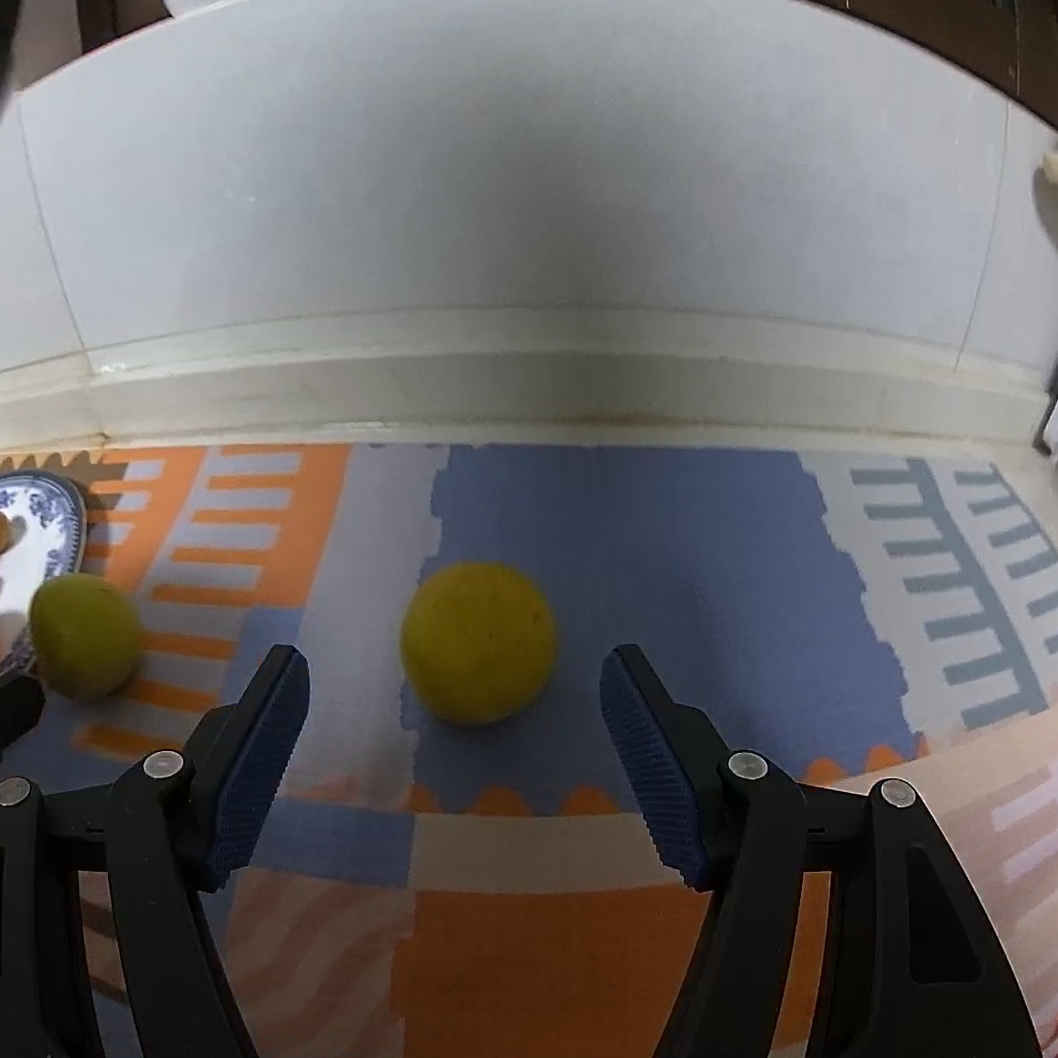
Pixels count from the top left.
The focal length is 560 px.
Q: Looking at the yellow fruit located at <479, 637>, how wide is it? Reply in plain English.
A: About 46 mm, judging by the image.
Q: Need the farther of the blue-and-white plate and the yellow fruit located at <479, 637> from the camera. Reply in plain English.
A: Probably the blue-and-white plate.
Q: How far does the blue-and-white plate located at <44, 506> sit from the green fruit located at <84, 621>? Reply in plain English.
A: Straight line: 149 mm.
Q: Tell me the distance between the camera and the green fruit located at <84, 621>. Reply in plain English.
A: Its depth is about 165 mm.
